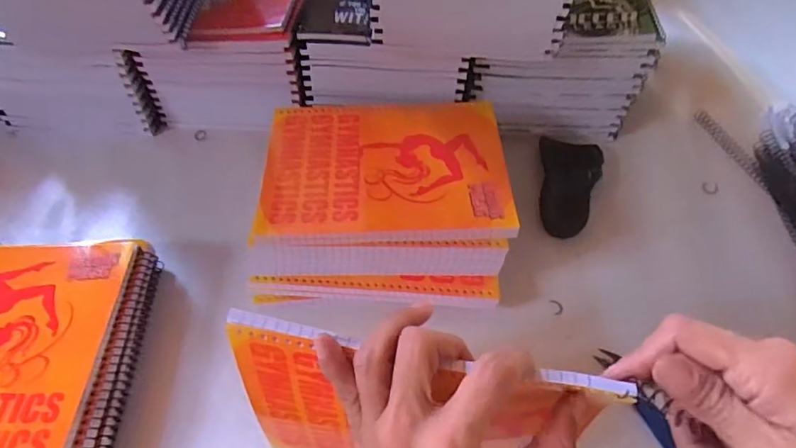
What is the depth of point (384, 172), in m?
0.431
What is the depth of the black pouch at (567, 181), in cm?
49.2
